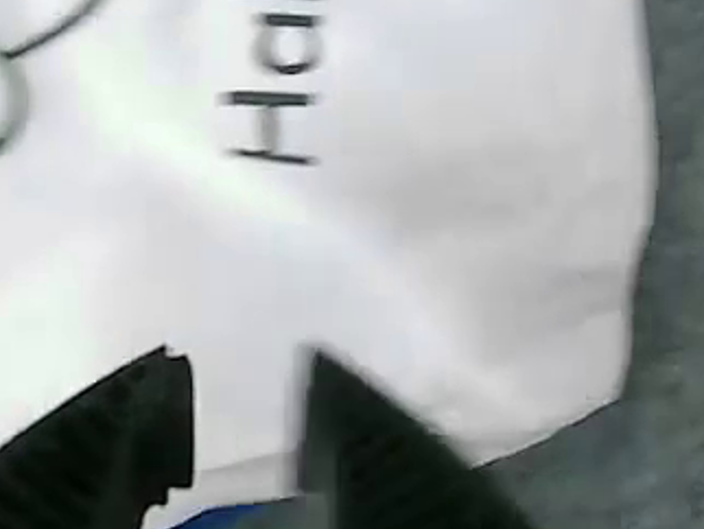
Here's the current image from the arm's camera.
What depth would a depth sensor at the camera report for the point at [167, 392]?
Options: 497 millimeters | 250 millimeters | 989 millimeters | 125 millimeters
125 millimeters
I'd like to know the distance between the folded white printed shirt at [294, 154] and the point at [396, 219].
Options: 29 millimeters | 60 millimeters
29 millimeters
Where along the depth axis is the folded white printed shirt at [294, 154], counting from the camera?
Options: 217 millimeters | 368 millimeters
217 millimeters
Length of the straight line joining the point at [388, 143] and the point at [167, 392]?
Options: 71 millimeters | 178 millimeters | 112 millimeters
112 millimeters
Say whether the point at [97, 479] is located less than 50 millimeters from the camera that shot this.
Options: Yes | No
No
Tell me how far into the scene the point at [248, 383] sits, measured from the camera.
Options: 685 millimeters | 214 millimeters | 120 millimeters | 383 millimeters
214 millimeters
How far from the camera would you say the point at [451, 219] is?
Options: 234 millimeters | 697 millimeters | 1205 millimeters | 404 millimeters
234 millimeters
